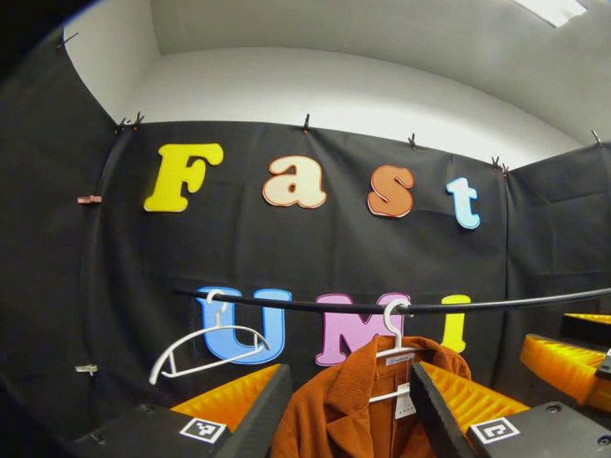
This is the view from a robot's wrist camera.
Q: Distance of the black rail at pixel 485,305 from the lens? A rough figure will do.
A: roughly 31 centimetres
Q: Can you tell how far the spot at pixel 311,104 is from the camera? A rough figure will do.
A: roughly 147 centimetres
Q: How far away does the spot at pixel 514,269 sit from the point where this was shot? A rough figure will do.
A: roughly 95 centimetres
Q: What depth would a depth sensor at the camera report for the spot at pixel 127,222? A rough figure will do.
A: roughly 85 centimetres
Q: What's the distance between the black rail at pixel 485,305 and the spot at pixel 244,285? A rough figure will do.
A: roughly 71 centimetres
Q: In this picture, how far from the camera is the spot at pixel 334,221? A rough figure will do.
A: roughly 94 centimetres
